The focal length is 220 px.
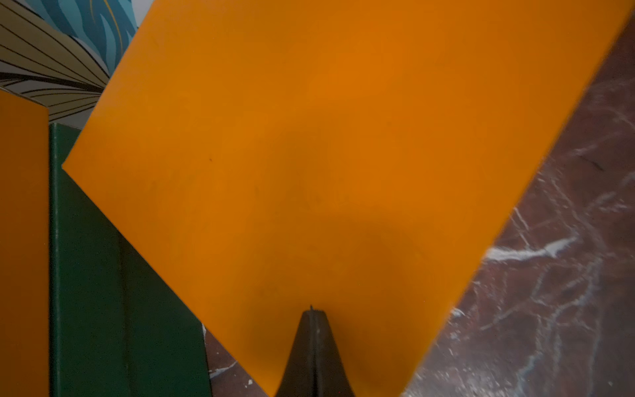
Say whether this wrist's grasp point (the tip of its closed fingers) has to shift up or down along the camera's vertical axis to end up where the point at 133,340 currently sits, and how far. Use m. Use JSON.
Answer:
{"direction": "down", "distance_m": 0.058}

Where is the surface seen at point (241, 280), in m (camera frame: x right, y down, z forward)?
(-0.036, 0.040, 0.113)

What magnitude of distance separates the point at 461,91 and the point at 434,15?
0.039m

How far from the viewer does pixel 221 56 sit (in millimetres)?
141

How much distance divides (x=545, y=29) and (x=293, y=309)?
0.155 metres

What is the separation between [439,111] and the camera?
0.327ft

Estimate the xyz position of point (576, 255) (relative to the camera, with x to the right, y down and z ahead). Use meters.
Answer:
(0.200, 0.042, 0.168)

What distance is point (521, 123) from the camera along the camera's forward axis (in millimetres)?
90

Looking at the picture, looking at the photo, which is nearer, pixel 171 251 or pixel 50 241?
pixel 171 251

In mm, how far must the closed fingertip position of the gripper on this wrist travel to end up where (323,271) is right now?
20

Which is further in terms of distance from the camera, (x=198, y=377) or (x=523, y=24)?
(x=198, y=377)

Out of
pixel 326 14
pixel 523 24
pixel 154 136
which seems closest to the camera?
pixel 523 24

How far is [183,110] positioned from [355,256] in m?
0.134

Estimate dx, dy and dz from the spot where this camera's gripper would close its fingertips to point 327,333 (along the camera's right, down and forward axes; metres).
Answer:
(0.005, -0.005, -0.017)

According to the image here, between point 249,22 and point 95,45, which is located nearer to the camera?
point 249,22

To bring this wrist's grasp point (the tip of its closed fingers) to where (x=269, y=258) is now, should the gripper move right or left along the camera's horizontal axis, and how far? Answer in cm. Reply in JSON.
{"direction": "left", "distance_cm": 2.2}

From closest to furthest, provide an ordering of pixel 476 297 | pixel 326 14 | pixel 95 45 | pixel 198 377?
pixel 326 14
pixel 476 297
pixel 198 377
pixel 95 45

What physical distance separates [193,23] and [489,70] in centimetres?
17.7

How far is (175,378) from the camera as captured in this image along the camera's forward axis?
200 mm

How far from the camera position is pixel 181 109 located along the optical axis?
5.65 inches

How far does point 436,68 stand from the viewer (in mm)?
103

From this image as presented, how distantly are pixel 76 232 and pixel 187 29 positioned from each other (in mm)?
160

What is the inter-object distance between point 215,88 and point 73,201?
143 millimetres

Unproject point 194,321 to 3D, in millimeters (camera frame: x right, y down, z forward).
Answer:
(-126, 126, 239)

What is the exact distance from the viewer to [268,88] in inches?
5.02

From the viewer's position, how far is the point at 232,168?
126 millimetres

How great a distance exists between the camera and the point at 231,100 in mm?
134
